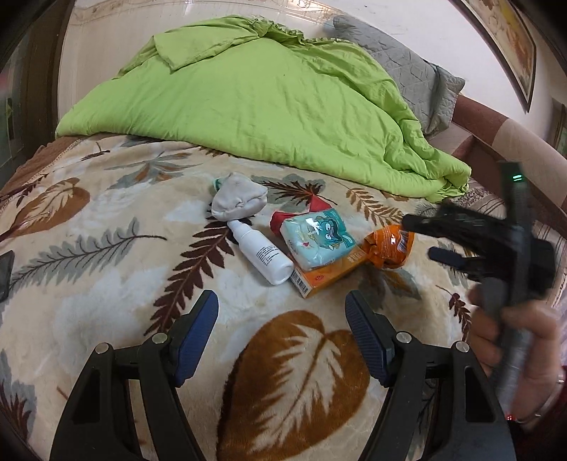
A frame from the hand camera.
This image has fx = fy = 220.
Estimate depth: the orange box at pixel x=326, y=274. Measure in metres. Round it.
0.21
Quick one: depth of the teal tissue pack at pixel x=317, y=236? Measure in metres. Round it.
0.21
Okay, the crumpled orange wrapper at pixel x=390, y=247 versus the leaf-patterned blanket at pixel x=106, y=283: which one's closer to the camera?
leaf-patterned blanket
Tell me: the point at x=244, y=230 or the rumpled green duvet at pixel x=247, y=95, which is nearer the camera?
point at x=244, y=230
